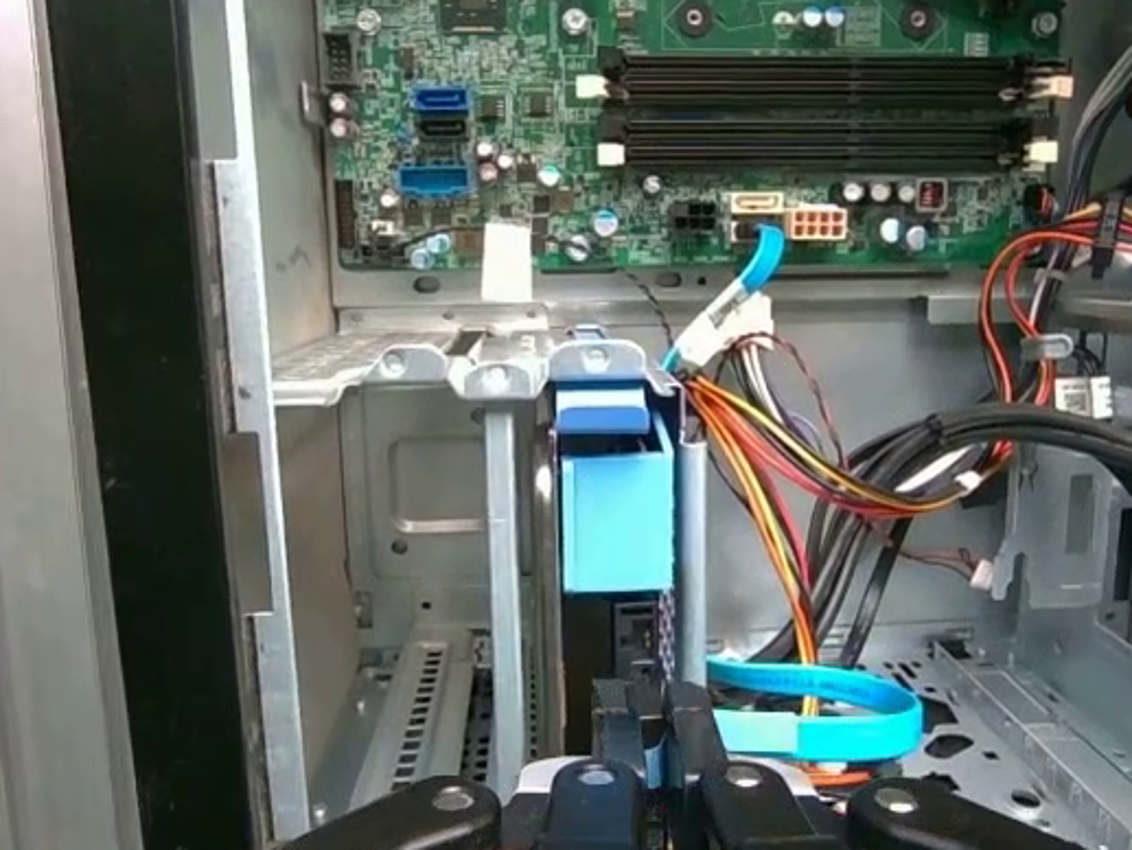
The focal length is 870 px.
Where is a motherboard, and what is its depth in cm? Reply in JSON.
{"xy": [642, 62], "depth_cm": 27.9}
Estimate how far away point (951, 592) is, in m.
0.339
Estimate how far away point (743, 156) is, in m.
0.287
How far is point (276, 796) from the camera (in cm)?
15.6
